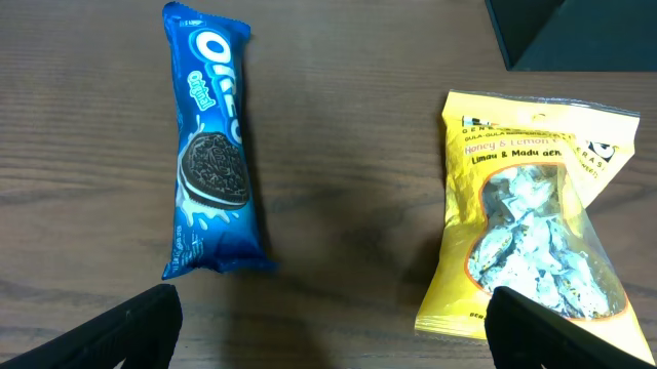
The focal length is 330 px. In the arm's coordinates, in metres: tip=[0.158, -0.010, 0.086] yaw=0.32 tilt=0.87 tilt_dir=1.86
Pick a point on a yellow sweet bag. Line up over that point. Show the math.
Yellow sweet bag: pixel (539, 150)
Where the gripper would land: (320, 315)
Offset right in the image: about 0.115 m
Offset up in the image: about 0.083 m
Image right, in the arm's axes = (cos(yaw), sin(yaw)) = (cos(0.32), sin(0.32)) = (0.949, 0.315)
Image up, in the arm's axes = (-sin(yaw), cos(yaw)) = (-0.315, 0.949)
Move = offset right * image right + offset up * image up = 0.115 * (0.949, 0.315) + 0.083 * (-0.315, 0.949) = (0.083, 0.115) m
New position = tip + move = (0.158, -0.010) + (0.083, 0.115) = (0.241, 0.105) m
Distance to move = sqrt(0.083^2 + 0.115^2) = 0.142 m
Lined up already (within 0.02 m)? 0.142 >= 0.02, so no
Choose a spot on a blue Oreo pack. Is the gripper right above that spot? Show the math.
Blue Oreo pack: pixel (216, 227)
Where the gripper would land: (320, 315)
Offset right in the image: about -0.053 m
Offset up in the image: about 0.038 m
Image right, in the arm's axes = (cos(yaw), sin(yaw)) = (cos(0.32), sin(0.32)) = (0.949, 0.315)
Image up, in the arm's axes = (-sin(yaw), cos(yaw)) = (-0.315, 0.949)
Move = offset right * image right + offset up * image up = -0.053 * (0.949, 0.315) + 0.038 * (-0.315, 0.949) = (-0.062, 0.019) m
New position = tip + move = (0.158, -0.010) + (-0.062, 0.019) = (0.096, 0.009) m
Distance to move = sqrt((-0.062)^2 + 0.019^2) = 0.065 m
Lined up (within 0.02 m)? 0.065 >= 0.02, so no
